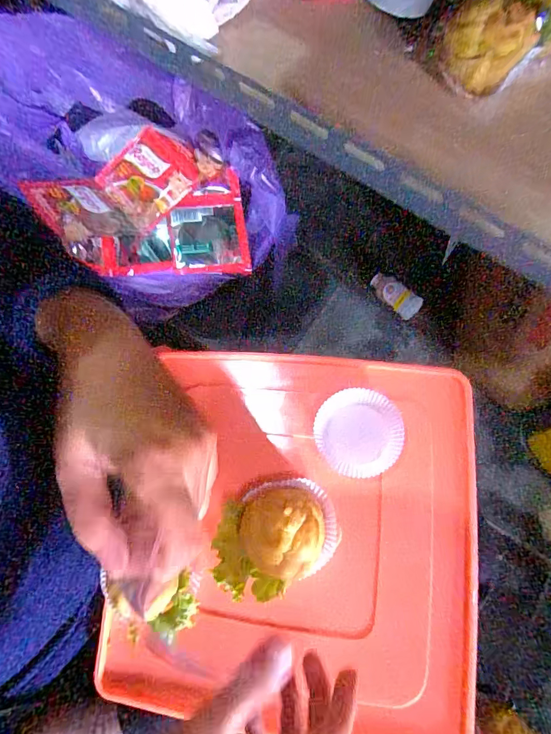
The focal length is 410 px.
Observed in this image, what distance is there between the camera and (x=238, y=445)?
37.8 centimetres

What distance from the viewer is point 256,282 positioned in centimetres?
52.1

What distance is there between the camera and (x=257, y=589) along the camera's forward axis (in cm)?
29.8

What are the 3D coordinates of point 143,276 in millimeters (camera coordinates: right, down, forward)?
(-139, -95, 443)

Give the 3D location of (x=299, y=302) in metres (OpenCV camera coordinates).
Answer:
(0.034, -0.088, 0.569)

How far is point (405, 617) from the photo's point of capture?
12.68 inches

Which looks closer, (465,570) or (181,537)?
(181,537)

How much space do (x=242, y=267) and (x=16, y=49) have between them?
26.6 cm

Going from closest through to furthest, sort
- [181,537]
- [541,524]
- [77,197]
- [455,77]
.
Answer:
[181,537] < [455,77] < [77,197] < [541,524]

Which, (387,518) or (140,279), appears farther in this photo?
(140,279)

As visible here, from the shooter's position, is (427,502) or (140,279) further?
(140,279)

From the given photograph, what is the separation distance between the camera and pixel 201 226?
0.433m

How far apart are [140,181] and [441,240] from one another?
33.1 centimetres

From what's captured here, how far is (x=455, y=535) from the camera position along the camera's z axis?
1.086ft

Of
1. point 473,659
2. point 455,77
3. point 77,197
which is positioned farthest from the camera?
point 77,197

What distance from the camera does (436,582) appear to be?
32.6 centimetres

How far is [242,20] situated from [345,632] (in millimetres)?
531

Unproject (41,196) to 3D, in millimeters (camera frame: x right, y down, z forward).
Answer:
(-220, -160, 400)

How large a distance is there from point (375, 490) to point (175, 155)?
0.373 meters

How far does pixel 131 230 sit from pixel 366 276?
287mm

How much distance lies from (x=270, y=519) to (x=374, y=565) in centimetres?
10.6

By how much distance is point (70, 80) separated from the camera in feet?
1.322

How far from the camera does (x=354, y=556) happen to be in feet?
1.119
